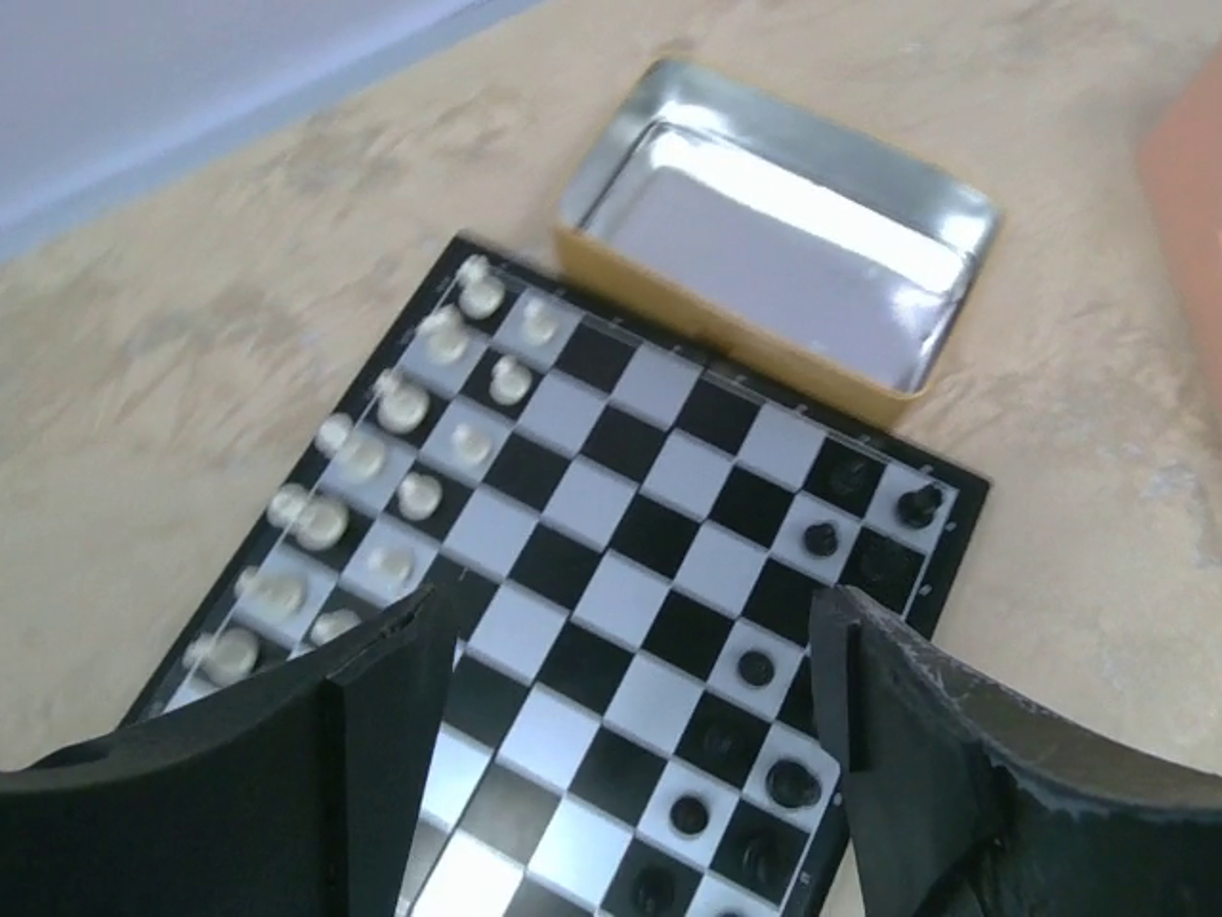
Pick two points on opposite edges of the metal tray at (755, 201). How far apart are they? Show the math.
Real size ≈ 19.6 cm
Edge pixels: (604, 133), (962, 301)
Apparent size = √((962 - 604)² + (301 - 133)²) = 395 px
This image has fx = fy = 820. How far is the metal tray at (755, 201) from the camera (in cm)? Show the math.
Depth = focal length · real size / apparent size = 820 · 19.6 / 395 = 40.7 cm
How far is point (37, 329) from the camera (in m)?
0.398
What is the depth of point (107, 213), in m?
0.420
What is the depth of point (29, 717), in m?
0.343
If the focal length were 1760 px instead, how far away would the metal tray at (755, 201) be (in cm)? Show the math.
Depth = focal length · real size / apparent size = 1760 · 19.6 / 395 = 87.3 cm
